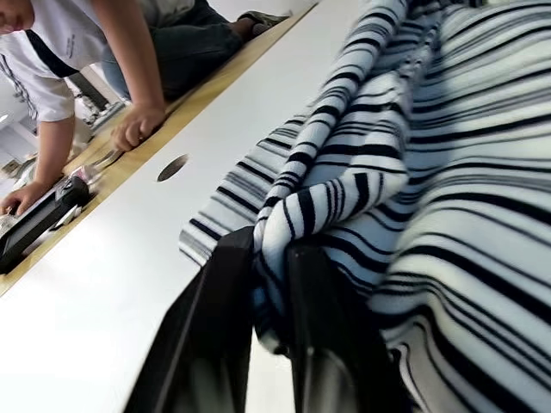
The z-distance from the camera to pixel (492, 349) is 7.1 centimetres.
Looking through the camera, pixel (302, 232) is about 8.0 centimetres away.
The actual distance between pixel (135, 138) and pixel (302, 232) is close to 59.4 centimetres.
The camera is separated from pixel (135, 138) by 55.6 centimetres.
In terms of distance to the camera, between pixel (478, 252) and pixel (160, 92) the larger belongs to pixel (160, 92).
